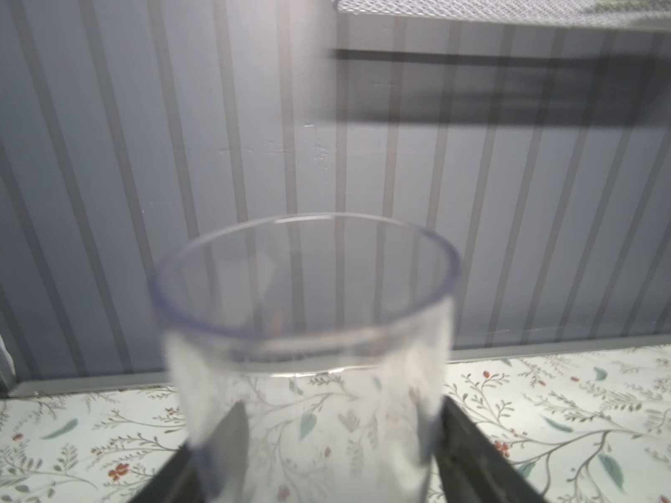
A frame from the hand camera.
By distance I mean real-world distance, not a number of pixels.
Query: So how far is pixel (x=50, y=312) from pixel (x=589, y=444)?
Result: 60.0 cm.
Query: What's the distance from my viewpoint to pixel (x=7, y=265)?
Result: 31.5 cm.
Query: Which one is closer to the lens, pixel (x=129, y=123) or pixel (x=186, y=237), in this image?
Result: Pixel (x=129, y=123).
Query: What's the distance between pixel (x=44, y=252) and pixel (x=186, y=237)?
Result: 15.6 cm.
Query: Would you say pixel (x=589, y=444) is behind pixel (x=44, y=252), depth-wise, from the camera's view? Reply YES or NO.
Result: NO.
Query: For this image, determine the depth of pixel (x=245, y=174).
Result: 30.8 cm.
Query: In this picture, how far from the camera is pixel (x=50, y=312)?
Result: 33.8 cm.
